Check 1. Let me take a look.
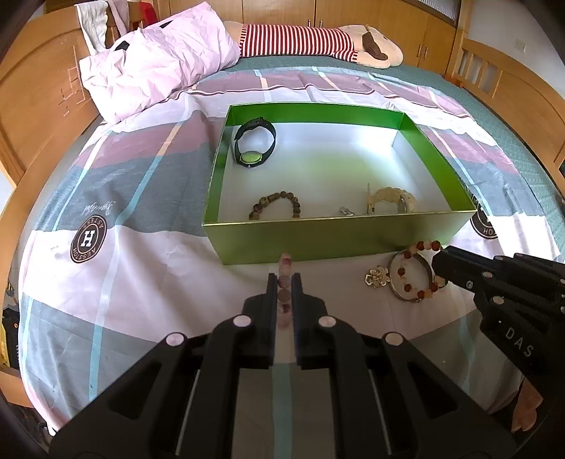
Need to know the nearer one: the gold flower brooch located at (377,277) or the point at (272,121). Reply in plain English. Between the gold flower brooch located at (377,277) and the point at (272,121), the one closer to the camera is the gold flower brooch located at (377,277).
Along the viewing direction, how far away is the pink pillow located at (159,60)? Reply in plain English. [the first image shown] The distance between the lens and the pink pillow located at (159,60) is 395 millimeters.
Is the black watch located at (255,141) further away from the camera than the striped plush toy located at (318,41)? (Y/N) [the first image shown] N
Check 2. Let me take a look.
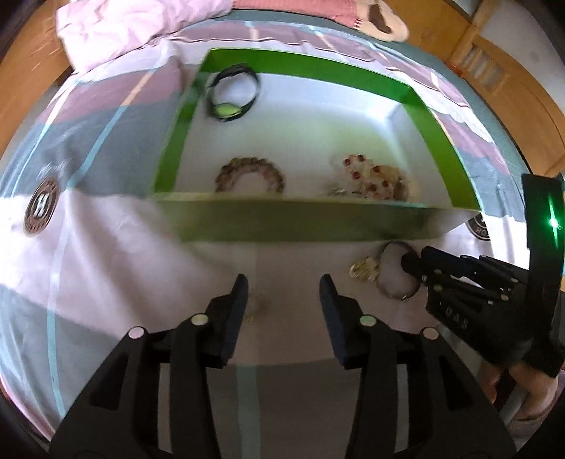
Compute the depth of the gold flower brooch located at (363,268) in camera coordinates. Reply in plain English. As far as I can tell, the gold flower brooch located at (363,268) is 176 millimeters from the camera.
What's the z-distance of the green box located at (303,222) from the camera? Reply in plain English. The green box located at (303,222) sits 141 millimeters from the camera.
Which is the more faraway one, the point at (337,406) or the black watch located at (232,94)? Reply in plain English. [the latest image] Between the point at (337,406) and the black watch located at (232,94), the one lying at greater depth is the black watch located at (232,94).
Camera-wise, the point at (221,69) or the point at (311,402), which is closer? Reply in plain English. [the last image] Weighing the point at (221,69) against the point at (311,402) for camera distance, the nearer is the point at (311,402).
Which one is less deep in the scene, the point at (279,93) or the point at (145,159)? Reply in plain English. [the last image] Between the point at (279,93) and the point at (145,159), the one more in the foreground is the point at (145,159).
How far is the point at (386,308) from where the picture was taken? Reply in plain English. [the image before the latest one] The distance from the camera to the point at (386,308) is 185 millimeters.
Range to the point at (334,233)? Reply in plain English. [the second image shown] Along the camera's viewing axis, the point at (334,233) is 165 millimeters out.
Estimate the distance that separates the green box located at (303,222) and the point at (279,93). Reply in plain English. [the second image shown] The distance separating the green box located at (303,222) and the point at (279,93) is roughly 200 millimeters.
